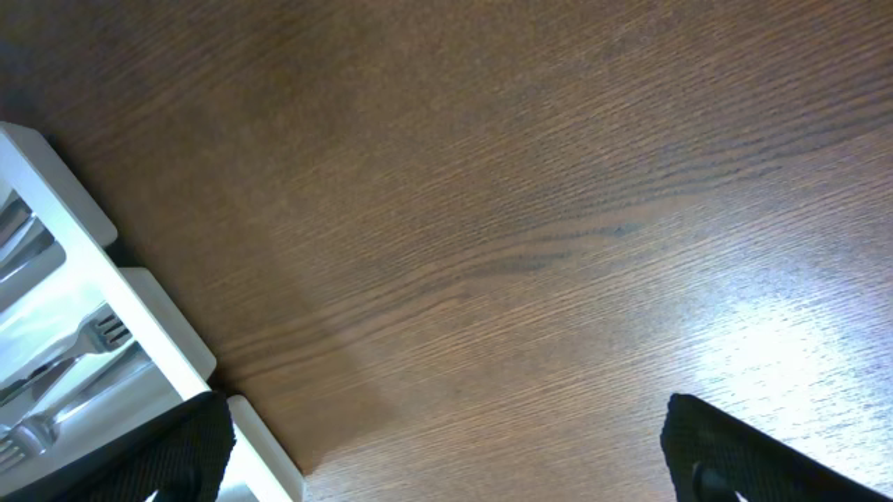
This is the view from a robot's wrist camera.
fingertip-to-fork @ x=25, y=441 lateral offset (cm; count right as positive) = -31
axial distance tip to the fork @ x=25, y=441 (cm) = 17
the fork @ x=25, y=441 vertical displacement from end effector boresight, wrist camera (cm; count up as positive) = -20
